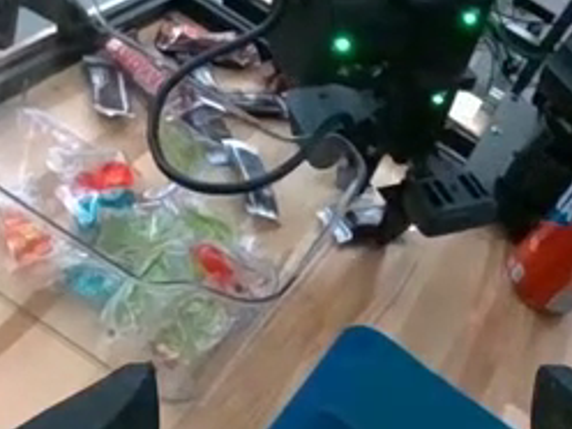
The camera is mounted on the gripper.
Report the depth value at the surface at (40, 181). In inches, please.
Around 19.3 inches.

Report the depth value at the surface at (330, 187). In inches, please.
Around 23.7 inches.

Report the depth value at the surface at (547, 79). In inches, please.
Around 24.0 inches.

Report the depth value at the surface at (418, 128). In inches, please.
Around 19.3 inches.

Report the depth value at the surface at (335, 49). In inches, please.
Around 16.4 inches.

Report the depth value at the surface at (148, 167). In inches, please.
Around 21.3 inches.

